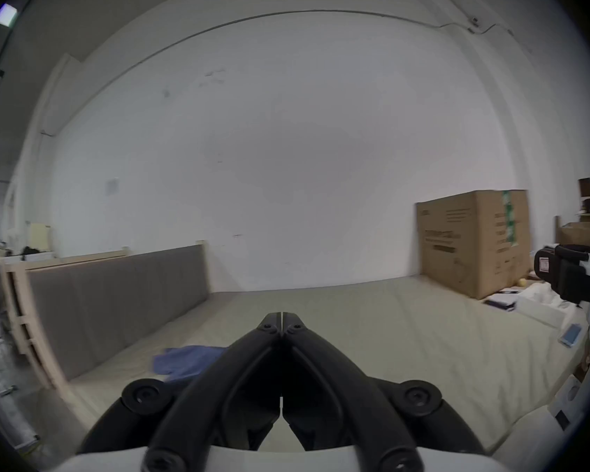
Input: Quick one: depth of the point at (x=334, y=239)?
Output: It's 1.29 m away.
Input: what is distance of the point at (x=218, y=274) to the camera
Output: About 1.35 m.
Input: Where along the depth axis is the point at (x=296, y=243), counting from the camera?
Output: Its depth is about 1.31 m.
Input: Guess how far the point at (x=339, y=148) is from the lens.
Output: Around 1.26 m.
